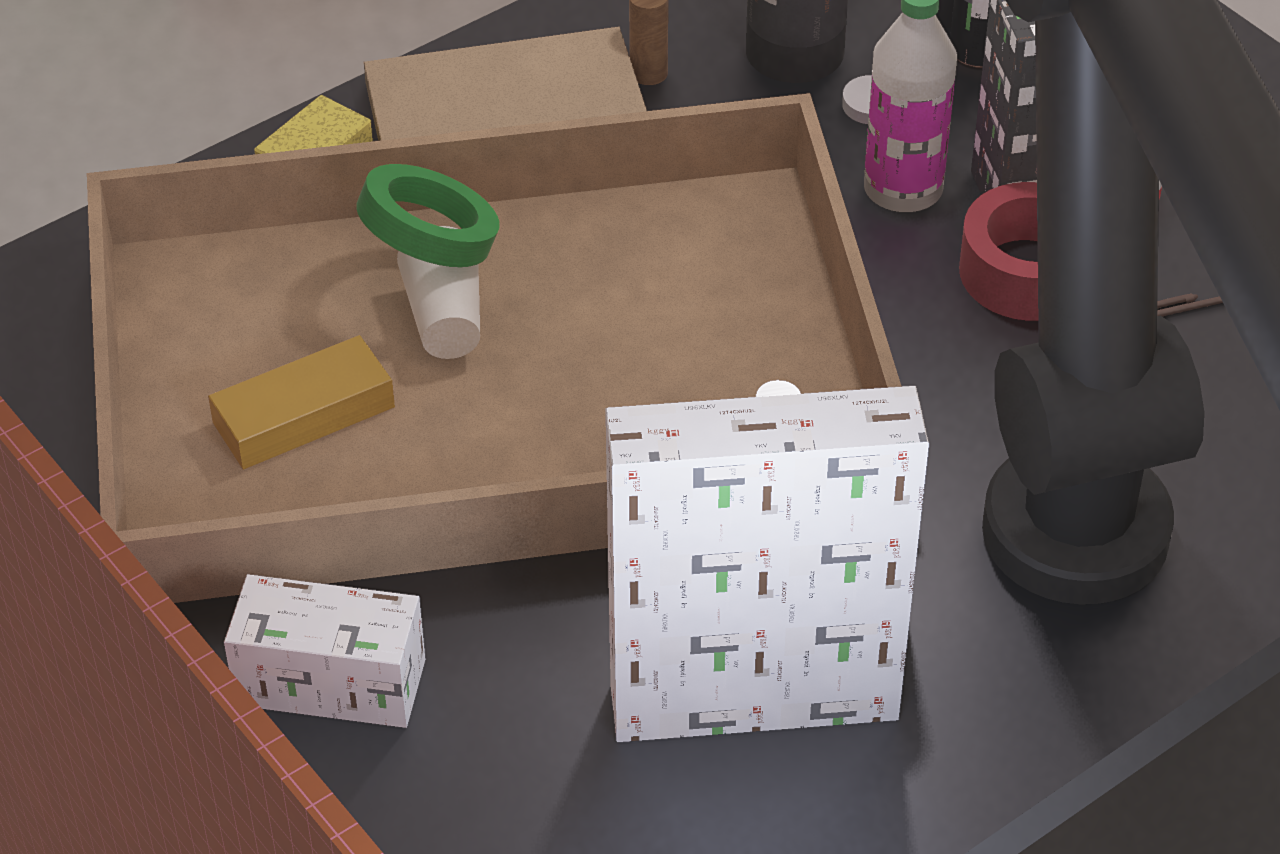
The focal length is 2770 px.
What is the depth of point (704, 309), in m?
2.242
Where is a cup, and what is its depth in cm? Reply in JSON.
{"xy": [443, 305], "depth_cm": 216.6}
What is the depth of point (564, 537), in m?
2.059
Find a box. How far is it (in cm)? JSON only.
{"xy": [503, 85], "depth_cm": 239.8}
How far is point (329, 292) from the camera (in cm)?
225.7
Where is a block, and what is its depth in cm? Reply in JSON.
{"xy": [301, 401], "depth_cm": 213.0}
